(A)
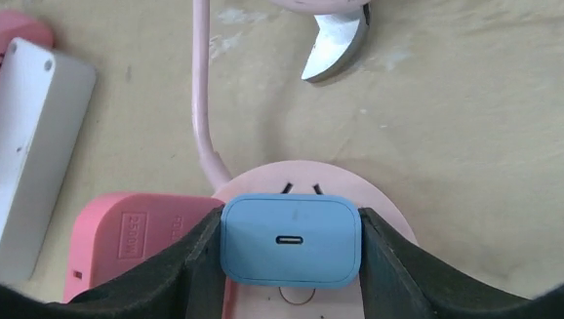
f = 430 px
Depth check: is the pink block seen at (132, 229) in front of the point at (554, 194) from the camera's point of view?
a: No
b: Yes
b
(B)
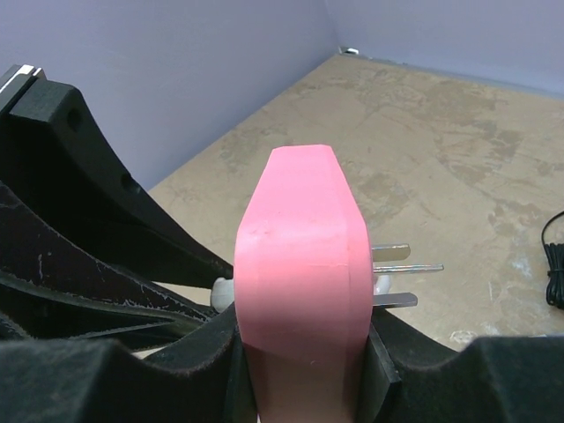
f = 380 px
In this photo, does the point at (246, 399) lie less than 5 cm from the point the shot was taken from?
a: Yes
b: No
b
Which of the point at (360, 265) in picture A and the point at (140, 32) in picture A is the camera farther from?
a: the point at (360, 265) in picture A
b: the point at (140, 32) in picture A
b
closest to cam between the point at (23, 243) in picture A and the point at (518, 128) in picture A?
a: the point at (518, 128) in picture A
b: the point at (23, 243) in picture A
a
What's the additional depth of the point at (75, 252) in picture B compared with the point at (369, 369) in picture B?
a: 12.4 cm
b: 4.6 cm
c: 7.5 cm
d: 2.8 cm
b
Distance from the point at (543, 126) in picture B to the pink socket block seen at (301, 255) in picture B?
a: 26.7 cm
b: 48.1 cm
b
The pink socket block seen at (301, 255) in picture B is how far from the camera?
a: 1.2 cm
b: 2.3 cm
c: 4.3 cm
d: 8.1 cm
d
